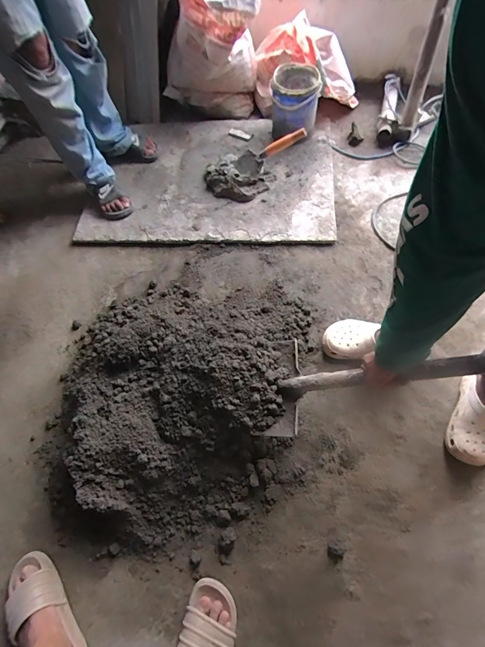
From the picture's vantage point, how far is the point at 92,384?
800 millimetres

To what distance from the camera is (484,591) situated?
653mm

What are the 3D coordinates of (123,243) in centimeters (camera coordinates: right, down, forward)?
(-41.9, -28.3, 114.7)

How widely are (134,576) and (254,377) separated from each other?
1.665 ft

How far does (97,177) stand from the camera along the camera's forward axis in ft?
3.74

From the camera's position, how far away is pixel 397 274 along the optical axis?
442 mm

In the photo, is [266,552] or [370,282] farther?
[370,282]

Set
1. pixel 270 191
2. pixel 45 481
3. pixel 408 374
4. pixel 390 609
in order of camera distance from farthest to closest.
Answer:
pixel 270 191, pixel 45 481, pixel 390 609, pixel 408 374

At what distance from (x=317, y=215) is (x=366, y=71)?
72.3 centimetres

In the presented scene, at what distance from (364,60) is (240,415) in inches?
57.58

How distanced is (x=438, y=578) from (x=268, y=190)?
116.6cm

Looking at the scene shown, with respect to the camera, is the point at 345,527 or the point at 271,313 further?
the point at 271,313

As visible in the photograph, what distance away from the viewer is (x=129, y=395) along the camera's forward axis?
32.23 inches

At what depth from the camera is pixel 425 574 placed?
0.68 metres

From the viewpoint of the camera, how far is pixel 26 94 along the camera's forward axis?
84.8cm

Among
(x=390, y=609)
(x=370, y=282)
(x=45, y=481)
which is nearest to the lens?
(x=390, y=609)

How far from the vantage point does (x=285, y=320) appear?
0.93 metres

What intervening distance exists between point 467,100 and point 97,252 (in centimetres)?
113.9

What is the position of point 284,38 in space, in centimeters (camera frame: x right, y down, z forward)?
(15.6, -107.0, 122.5)

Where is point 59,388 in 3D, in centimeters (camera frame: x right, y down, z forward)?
(-51.4, 18.2, 91.7)

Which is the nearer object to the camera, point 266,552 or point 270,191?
point 266,552

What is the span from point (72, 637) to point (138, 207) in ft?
3.87

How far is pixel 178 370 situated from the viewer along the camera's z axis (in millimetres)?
785
